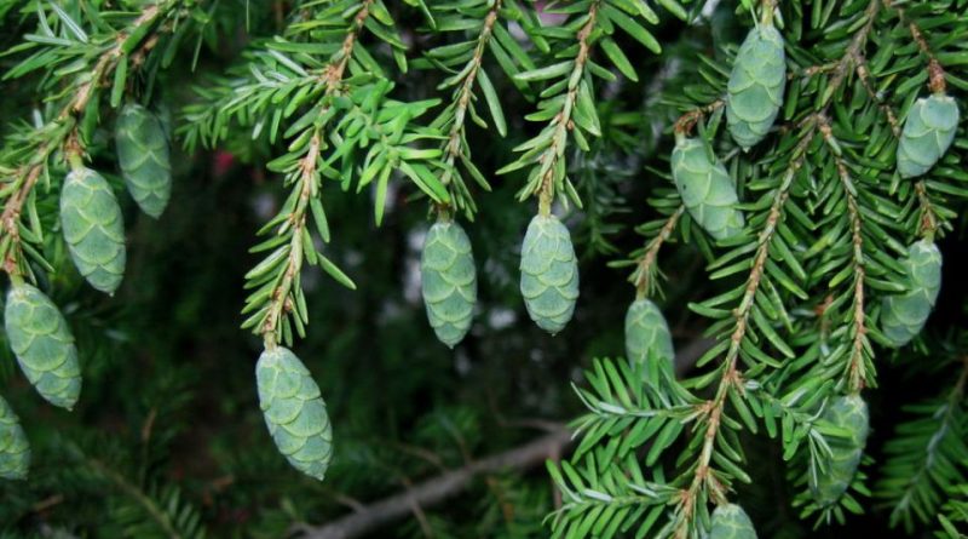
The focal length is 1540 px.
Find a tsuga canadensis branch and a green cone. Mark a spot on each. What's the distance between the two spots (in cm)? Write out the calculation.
Tsuga canadensis branch: pixel (857, 264), depth ≈ 22.6 cm
Green cone: pixel (294, 412), depth ≈ 21.2 cm
Gap in the image plane ≈ 8.3 cm
Depth gap = 22.6 - 21.2 = 1.4 cm
Total distance = √(gap in the image plane² + depth gap²) = √(8.3² + 1.4²) = 8.4 cm
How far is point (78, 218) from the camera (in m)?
0.22
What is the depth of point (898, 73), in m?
0.23
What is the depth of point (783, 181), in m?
0.23
